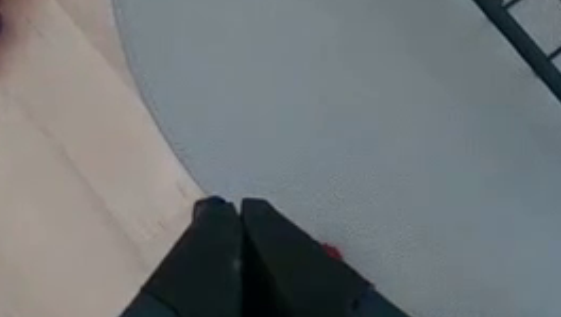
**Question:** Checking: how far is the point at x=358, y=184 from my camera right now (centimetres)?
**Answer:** 32.2 centimetres

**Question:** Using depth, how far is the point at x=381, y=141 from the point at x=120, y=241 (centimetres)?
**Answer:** 13.2 centimetres

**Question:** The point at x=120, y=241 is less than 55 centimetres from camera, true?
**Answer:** yes

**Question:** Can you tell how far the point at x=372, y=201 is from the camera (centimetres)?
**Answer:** 32.2 centimetres

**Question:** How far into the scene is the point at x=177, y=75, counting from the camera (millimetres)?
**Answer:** 331 millimetres

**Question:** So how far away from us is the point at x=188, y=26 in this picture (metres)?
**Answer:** 0.330 metres

